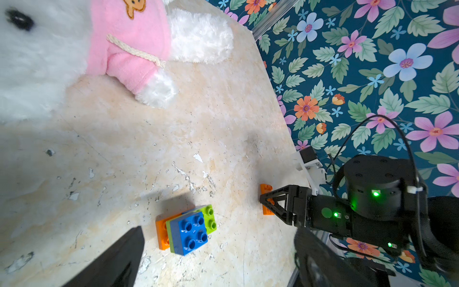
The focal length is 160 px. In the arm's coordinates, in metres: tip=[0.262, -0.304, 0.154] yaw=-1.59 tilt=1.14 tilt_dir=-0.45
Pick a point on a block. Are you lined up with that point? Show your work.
Block: pixel (187, 231)
Spot straight below the gripper: (139, 237)
Gap right in the picture ≈ 0.025 m
Gap up in the picture ≈ 0.004 m
Picture right, in the arm's axes = (cos(yaw), sin(yaw)) = (cos(-1.59), sin(-1.59)) = (-0.019, -1.000)
Picture up, in the arm's axes = (-sin(yaw), cos(yaw)) = (1.000, -0.019)
Move = gap right × picture right + gap up × picture up = 0.025 × (-0.019, -1.000) + 0.004 × (1.000, -0.019) = (0.004, -0.025) m
Target = tip + move = (0.262, -0.304) + (0.004, -0.025) = (0.266, -0.329) m
Length of the move = √(0.004² + (-0.025)²) = 0.025 m
Lined up (within 0.02 m)? 0.025 ≥ 0.02, so no
